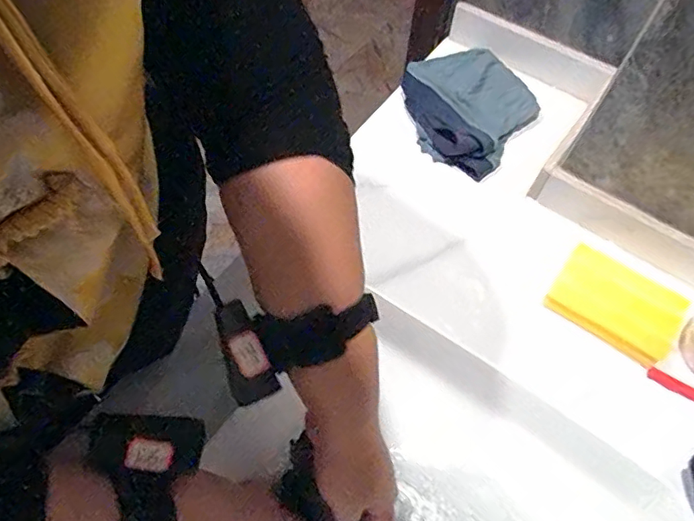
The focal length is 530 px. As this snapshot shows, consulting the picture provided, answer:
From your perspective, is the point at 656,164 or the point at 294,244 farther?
the point at 656,164

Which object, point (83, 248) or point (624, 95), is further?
point (624, 95)

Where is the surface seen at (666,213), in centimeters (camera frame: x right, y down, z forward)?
(28.7, -4.2, 48.7)

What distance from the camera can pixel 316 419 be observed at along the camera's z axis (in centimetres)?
37.1

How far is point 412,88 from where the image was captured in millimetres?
591

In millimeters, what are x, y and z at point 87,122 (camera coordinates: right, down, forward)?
(-98, -52, 195)

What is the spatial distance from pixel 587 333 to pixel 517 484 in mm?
155

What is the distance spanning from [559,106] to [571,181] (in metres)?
0.169

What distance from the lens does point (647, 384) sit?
0.472 metres

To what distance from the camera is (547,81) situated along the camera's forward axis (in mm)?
636

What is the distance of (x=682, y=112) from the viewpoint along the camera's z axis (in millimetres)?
417

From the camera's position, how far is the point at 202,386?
467 mm

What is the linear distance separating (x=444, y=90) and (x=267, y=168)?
0.327 meters

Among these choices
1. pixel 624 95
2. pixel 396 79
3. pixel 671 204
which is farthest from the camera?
pixel 396 79

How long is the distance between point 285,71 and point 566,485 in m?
0.427

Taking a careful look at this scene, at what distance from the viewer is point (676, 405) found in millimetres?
462

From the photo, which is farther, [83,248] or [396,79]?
[396,79]

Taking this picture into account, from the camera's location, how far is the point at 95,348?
0.315m

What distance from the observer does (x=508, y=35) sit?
0.628 metres

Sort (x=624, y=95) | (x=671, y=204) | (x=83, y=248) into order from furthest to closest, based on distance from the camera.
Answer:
1. (x=671, y=204)
2. (x=624, y=95)
3. (x=83, y=248)

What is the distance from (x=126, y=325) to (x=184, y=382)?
0.461 feet

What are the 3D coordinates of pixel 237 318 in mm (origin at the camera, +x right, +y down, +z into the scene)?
(-77, 41, 366)

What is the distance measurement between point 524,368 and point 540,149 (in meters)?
0.334
